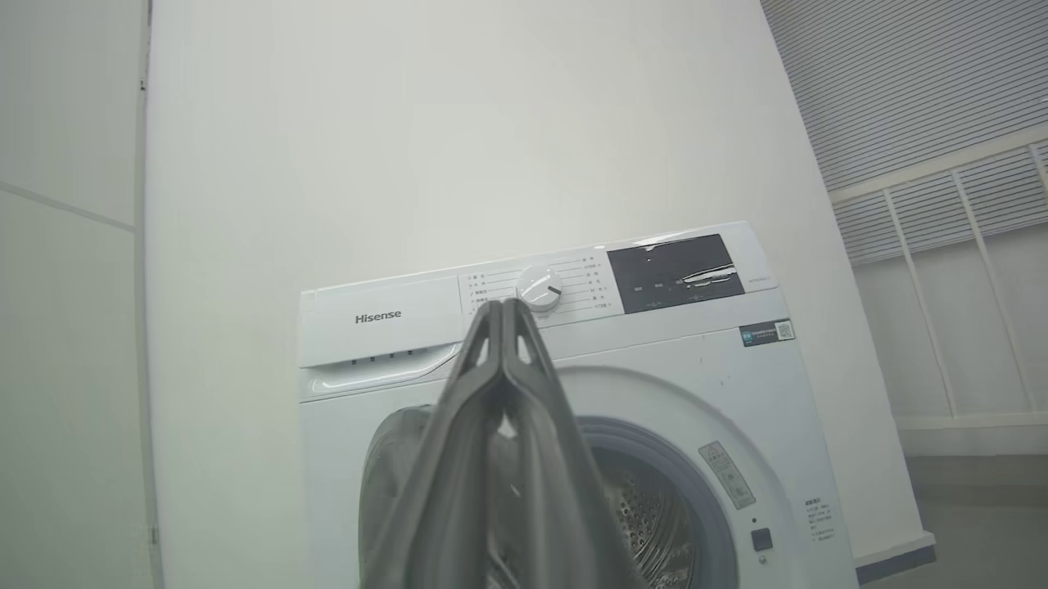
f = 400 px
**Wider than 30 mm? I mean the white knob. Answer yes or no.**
yes

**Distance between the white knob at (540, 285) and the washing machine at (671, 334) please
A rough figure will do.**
168 mm

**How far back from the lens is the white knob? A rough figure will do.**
487 mm

